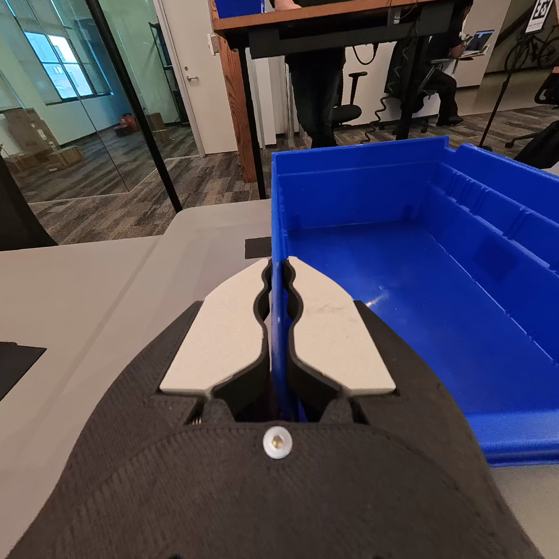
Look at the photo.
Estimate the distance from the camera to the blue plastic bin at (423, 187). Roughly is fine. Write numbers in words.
Thirty centimetres
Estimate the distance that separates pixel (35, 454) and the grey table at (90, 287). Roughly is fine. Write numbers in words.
Twenty-seven centimetres
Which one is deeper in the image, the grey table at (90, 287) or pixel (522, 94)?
Pixel (522, 94)
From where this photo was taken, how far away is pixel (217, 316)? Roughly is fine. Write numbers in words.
Nine centimetres
